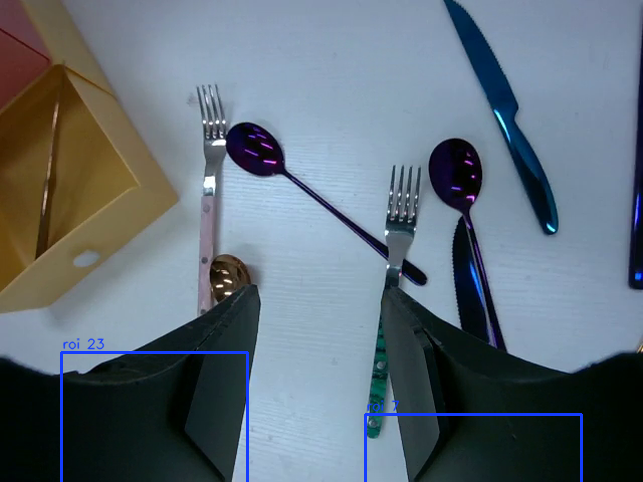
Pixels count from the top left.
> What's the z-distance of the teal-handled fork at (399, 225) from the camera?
approx. 12.6 inches
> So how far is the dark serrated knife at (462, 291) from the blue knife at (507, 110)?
approx. 5.7 inches
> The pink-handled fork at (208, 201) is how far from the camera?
approx. 13.9 inches
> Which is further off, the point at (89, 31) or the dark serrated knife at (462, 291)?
the point at (89, 31)
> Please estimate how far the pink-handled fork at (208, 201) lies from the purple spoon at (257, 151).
approx. 2.6 inches
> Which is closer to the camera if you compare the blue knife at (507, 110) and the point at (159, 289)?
the blue knife at (507, 110)
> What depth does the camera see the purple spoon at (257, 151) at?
approx. 13.1 inches
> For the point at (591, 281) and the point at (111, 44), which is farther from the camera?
the point at (111, 44)
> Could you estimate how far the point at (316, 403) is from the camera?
approx. 12.7 inches
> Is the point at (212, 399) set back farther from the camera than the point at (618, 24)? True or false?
false
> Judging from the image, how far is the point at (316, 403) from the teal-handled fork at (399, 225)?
approx. 6.3 inches
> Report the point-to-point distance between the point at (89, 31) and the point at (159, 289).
approx. 11.4 inches
